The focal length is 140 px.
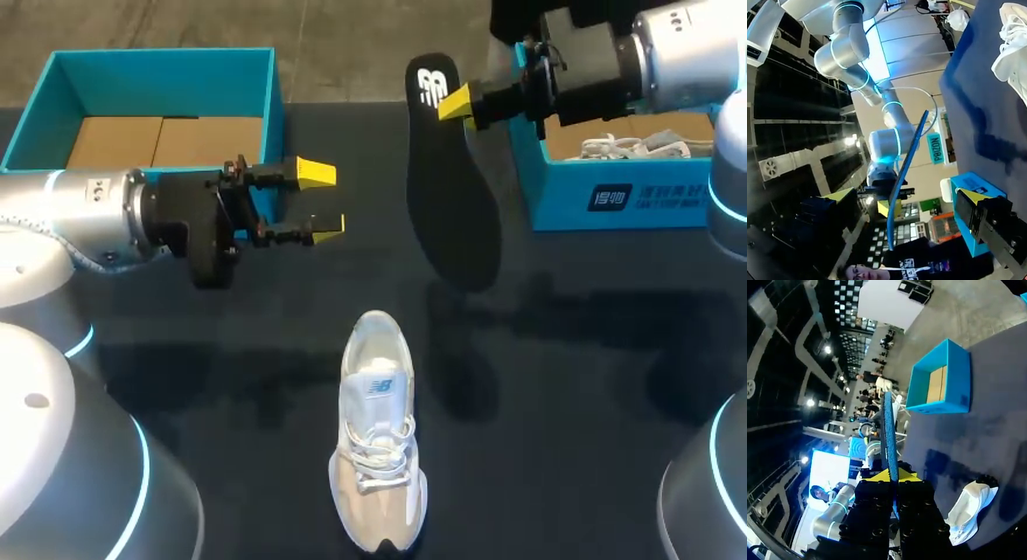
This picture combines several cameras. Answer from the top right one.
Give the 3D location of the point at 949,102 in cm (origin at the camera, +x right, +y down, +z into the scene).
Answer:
(41.6, -25.9, 85.1)

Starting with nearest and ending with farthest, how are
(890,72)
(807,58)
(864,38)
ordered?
1. (864,38)
2. (890,72)
3. (807,58)

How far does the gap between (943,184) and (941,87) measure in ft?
5.629

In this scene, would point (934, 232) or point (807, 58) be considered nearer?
point (934, 232)

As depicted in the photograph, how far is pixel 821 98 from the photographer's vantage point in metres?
5.836

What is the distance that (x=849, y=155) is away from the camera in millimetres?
7277

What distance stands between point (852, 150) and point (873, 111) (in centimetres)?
561.6

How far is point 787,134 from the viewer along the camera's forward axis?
4.094m

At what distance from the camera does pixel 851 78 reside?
19.60 inches

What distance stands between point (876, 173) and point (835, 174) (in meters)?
6.255

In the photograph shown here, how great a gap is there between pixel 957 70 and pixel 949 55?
1823 mm

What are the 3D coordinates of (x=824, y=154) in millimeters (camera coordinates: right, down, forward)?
(-2746, 616, 5669)

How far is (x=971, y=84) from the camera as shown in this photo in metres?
0.477

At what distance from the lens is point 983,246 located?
34.4 cm

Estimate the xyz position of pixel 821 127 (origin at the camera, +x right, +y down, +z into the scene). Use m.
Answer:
(-2.916, -0.524, 5.738)

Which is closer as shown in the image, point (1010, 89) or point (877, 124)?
point (1010, 89)

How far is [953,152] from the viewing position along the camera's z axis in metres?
1.730

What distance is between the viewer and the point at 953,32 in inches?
61.03

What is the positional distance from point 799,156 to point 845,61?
5243 millimetres

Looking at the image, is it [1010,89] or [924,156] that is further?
[924,156]

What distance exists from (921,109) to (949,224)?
292.9cm

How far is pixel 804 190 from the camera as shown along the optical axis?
4368mm

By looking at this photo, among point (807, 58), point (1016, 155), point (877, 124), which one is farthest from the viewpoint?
point (807, 58)
